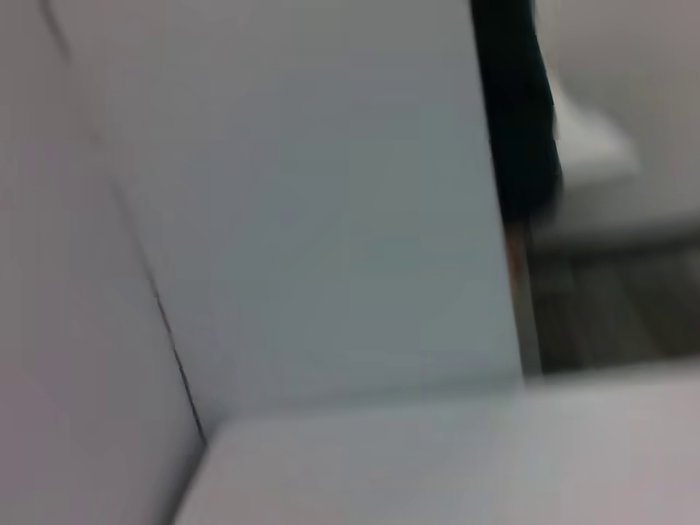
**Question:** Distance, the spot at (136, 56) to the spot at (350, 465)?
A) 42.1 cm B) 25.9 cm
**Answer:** A

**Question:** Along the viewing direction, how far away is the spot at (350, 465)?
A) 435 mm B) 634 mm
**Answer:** B

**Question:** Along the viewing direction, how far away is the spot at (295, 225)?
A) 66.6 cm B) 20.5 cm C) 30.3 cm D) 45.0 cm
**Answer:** A

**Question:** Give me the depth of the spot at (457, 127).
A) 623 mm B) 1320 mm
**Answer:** A

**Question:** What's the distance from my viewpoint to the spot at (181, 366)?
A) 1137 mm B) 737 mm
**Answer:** B

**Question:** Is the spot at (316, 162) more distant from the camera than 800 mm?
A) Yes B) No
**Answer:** B

